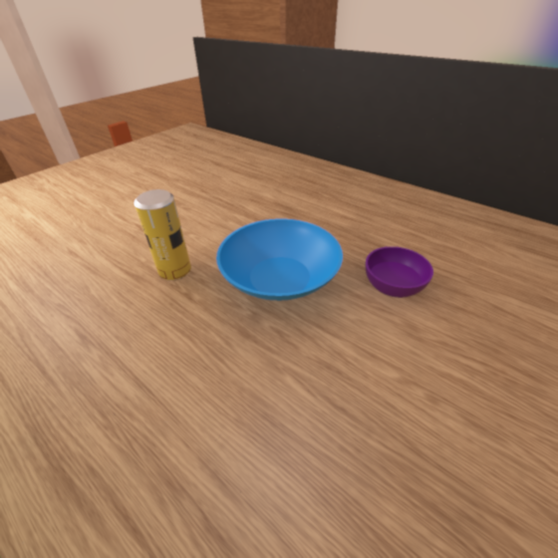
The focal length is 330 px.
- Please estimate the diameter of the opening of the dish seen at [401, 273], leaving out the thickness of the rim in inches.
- Approx. 4 in
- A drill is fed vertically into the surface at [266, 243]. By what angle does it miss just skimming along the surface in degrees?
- Approx. 47°
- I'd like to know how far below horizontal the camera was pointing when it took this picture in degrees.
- Approx. 42°
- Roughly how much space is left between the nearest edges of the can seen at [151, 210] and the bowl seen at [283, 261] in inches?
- Approx. 2 in
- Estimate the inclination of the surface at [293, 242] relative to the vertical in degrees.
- Approx. 47°
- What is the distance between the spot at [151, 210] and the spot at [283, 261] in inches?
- Approx. 8 in
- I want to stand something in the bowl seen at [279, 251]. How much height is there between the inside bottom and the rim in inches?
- Approx. 2 in
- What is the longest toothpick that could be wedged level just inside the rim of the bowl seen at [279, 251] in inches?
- Approx. 7 in
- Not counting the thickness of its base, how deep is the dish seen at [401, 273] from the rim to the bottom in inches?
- Approx. 1 in
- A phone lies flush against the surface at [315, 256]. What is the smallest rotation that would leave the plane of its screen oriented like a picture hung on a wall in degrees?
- Approx. 48°
